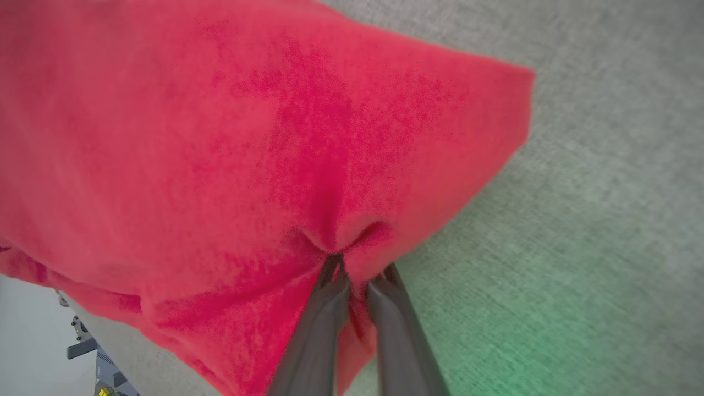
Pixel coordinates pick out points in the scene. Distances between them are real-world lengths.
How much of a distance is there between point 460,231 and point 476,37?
5.7 centimetres

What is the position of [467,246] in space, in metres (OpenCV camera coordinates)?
(0.035, 0.015, 0.081)

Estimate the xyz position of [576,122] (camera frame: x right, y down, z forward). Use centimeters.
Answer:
(6.2, -2.0, 7.3)

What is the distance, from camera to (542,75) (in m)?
0.075

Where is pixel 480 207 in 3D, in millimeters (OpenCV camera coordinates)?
(38, 3, 78)

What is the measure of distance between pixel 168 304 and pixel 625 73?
0.179 meters

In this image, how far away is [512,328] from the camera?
0.079m

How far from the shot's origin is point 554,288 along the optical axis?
0.249ft

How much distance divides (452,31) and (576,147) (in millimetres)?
48

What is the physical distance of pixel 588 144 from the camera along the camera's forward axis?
2.86 inches

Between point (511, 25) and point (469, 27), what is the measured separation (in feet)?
0.037

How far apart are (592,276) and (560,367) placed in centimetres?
2.8

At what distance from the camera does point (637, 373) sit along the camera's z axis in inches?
2.80

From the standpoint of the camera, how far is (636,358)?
0.233 ft

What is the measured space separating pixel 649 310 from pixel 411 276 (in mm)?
66

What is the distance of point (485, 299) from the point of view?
8.0cm

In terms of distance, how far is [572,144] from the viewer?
2.89 inches

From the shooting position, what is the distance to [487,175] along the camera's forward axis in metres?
0.076
